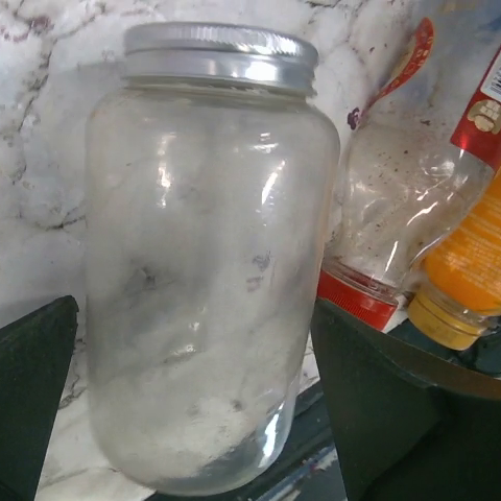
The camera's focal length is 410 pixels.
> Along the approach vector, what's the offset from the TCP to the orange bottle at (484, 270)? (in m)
0.047 meters
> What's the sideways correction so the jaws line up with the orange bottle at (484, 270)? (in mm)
right 148 millimeters
